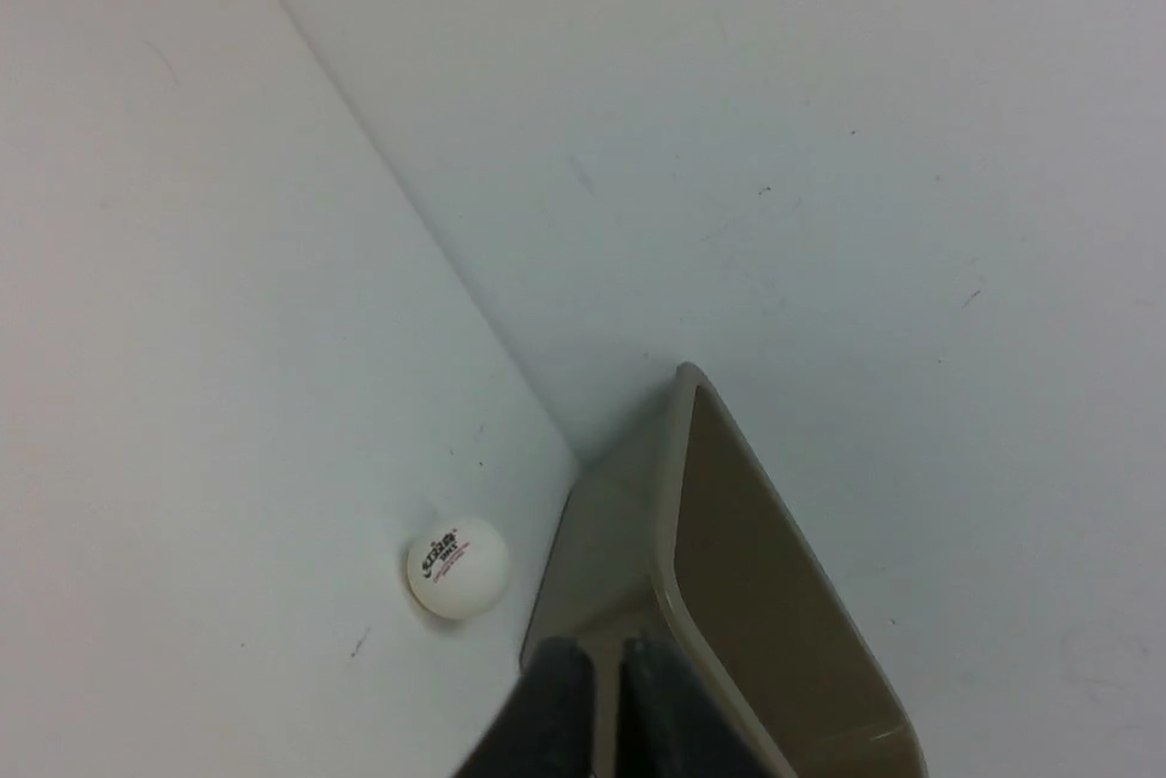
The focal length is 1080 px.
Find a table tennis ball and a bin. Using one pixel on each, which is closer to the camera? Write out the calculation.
Table tennis ball: pixel (459, 555), depth ≈ 41.2 cm
Bin: pixel (699, 510), depth ≈ 61.0 cm
Comparison: 41.2 < 61.0
Answer: table tennis ball
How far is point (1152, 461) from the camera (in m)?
0.58
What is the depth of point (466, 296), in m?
0.58
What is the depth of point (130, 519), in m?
0.31
